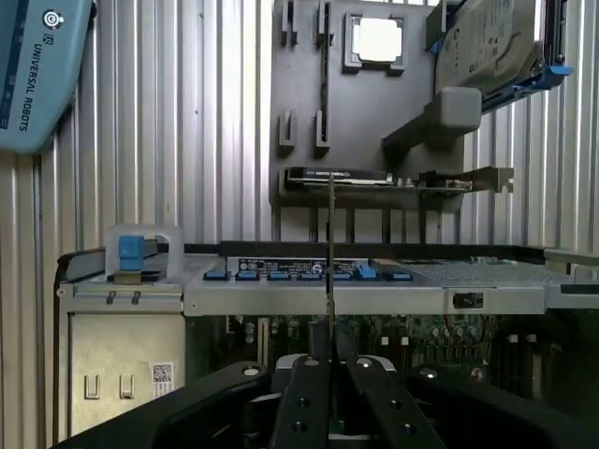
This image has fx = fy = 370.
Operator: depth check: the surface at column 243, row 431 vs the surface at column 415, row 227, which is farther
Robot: the surface at column 415, row 227
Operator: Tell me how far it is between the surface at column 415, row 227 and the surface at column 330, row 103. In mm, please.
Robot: 160 millimeters
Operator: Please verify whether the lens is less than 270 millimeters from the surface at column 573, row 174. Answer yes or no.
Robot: no
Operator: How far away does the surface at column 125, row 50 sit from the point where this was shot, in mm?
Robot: 370 millimeters
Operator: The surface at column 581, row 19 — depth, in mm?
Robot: 411 millimeters
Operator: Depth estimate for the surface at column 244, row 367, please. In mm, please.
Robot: 104 millimeters
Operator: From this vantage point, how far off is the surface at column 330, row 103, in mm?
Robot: 380 millimeters
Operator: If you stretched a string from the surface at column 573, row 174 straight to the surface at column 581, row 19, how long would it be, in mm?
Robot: 174 millimeters
